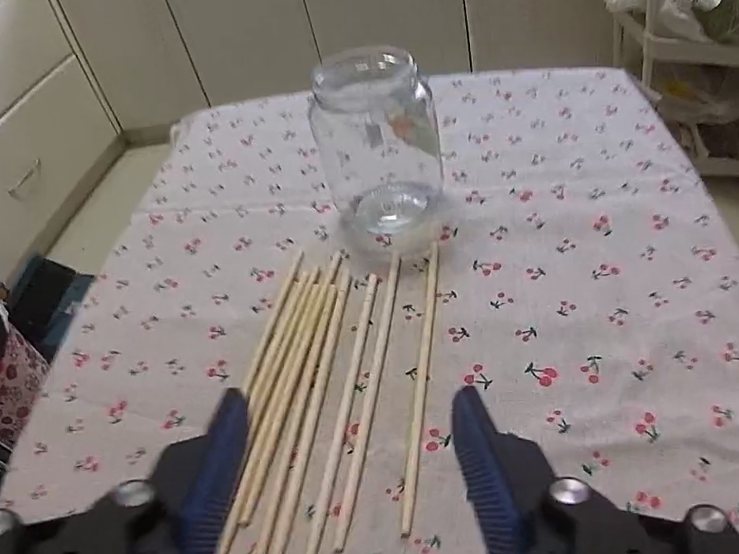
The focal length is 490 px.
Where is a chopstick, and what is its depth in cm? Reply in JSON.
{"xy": [433, 263], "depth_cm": 32.3}
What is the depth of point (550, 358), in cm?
25.7
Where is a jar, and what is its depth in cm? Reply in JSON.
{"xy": [371, 113], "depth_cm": 27.9}
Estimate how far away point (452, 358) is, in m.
0.273
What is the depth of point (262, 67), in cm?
120.0
